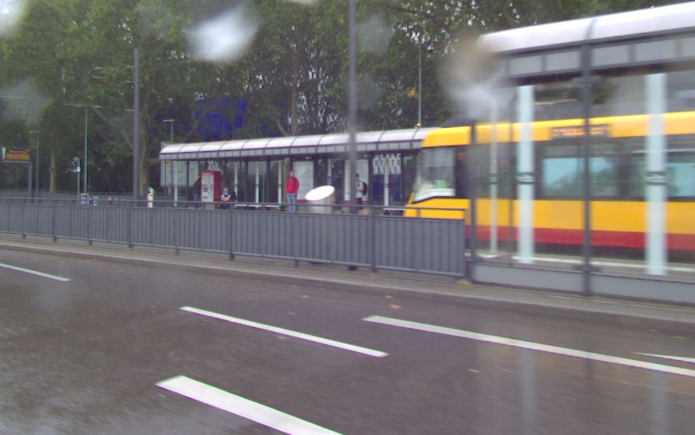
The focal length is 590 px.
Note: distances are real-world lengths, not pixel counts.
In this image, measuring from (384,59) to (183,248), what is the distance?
75.9ft

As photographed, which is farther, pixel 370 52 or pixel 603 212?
pixel 370 52

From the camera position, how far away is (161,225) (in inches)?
432

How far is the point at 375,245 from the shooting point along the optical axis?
27.3 feet

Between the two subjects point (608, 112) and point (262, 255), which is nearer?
point (262, 255)

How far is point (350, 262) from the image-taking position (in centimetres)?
852

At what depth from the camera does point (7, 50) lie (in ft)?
130

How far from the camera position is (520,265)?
8786mm

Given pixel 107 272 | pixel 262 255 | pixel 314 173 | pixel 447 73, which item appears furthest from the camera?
pixel 447 73

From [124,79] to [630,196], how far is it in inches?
1331

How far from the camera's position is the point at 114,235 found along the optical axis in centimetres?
1192

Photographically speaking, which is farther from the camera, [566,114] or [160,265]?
[566,114]

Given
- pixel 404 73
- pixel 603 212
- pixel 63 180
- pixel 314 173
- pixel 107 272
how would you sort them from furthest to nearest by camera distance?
1. pixel 63 180
2. pixel 404 73
3. pixel 314 173
4. pixel 603 212
5. pixel 107 272

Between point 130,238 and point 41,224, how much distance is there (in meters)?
3.45

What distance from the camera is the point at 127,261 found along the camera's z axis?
10.6m

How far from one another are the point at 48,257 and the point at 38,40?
33992 mm

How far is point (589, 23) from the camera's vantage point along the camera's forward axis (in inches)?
272

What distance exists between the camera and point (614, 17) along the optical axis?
6.70 meters

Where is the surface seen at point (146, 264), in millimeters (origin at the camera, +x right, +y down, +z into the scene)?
(-3495, 796, 10274)

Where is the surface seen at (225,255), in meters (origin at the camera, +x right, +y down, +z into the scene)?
(-2.08, 0.61, 9.99)

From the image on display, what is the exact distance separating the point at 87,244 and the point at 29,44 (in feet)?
109

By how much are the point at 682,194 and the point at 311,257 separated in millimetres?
7895

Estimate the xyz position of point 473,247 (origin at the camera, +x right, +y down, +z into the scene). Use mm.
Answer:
(1575, 357, 7543)
